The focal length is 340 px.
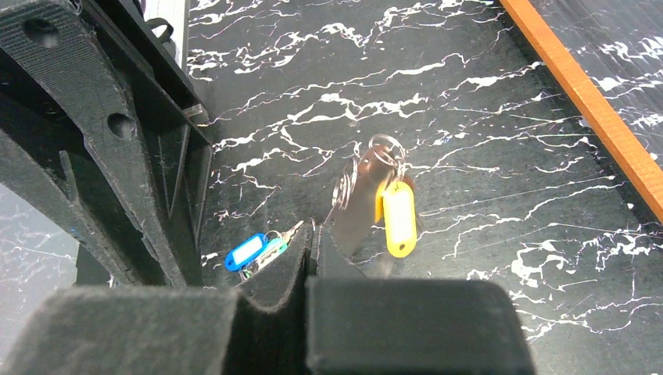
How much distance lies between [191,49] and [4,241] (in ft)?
1.11

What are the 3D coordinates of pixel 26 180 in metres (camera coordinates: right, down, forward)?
(-0.109, -0.004, 0.119)

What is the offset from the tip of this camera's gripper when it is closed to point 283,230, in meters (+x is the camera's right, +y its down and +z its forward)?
(-0.040, 0.022, 0.184)

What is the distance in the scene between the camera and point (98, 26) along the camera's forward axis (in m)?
0.11

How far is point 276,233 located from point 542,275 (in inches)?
9.21

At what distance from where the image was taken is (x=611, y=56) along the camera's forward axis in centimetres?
31.8

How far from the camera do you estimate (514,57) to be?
0.35 m

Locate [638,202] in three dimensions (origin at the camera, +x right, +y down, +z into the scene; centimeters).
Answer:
(25.0, 1.0, 27.3)

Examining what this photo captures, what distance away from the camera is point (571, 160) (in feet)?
0.97

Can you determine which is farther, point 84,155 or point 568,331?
point 568,331

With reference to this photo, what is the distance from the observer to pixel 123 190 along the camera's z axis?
0.12 m

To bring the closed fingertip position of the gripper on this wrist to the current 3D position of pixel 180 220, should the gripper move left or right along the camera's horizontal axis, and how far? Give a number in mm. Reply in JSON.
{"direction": "left", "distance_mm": 55}

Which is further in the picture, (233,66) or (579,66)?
(233,66)

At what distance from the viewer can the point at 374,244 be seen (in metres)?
0.31

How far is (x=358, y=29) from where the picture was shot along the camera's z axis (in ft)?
1.35

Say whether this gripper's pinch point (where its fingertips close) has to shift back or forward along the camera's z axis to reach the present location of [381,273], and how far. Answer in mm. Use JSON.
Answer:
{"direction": "forward", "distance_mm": 148}

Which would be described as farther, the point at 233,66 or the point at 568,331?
the point at 233,66

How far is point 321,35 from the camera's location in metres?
0.42

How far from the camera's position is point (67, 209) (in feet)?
0.41

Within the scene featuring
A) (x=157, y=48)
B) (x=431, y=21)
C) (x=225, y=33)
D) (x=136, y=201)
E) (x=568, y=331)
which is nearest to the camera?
(x=136, y=201)

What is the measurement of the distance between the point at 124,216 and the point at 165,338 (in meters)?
0.14

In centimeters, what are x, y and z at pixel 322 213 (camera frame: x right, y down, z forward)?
(-0.9, 2.2, 33.2)

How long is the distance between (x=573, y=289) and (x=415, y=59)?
0.881ft

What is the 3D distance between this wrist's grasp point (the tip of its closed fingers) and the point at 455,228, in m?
0.19

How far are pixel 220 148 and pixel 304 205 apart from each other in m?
0.13

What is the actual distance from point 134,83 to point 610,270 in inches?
13.21

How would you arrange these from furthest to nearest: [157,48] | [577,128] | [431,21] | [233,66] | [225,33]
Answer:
[225,33] → [233,66] → [431,21] → [577,128] → [157,48]
